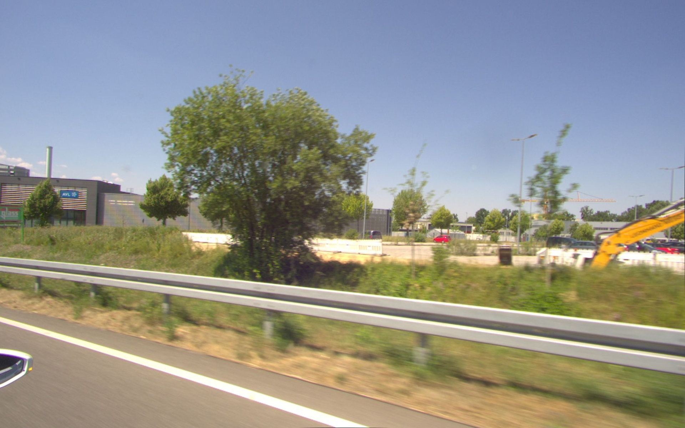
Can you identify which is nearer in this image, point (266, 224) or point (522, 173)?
point (266, 224)

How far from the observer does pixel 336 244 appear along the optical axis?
94.7 feet

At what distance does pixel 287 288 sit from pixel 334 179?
4625mm

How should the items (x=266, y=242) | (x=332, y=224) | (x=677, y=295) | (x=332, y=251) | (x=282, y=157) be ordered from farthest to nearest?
(x=332, y=251) → (x=282, y=157) → (x=266, y=242) → (x=332, y=224) → (x=677, y=295)

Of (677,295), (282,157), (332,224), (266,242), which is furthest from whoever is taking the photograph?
(282,157)

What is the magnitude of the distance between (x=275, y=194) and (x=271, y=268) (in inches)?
108

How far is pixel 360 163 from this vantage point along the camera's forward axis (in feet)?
48.0

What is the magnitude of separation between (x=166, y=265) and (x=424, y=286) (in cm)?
1310

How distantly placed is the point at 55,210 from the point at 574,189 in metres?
73.7

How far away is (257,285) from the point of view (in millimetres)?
13828

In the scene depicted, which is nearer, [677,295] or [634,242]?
[677,295]

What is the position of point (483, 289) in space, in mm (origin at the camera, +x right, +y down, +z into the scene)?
(4484, 2114, 11142)

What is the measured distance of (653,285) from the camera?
31.7ft

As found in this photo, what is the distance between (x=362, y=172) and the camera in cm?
1399

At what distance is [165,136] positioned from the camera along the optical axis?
14406 millimetres

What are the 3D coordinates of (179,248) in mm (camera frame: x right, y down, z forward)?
(-8801, 1430, 18842)

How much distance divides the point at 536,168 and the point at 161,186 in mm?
66343

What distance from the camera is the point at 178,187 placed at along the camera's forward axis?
47.2 feet

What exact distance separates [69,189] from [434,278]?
300ft

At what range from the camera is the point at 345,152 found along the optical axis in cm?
1330

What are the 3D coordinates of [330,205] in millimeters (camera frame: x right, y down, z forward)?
(-483, -570, 13603)

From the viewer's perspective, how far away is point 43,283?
808 centimetres
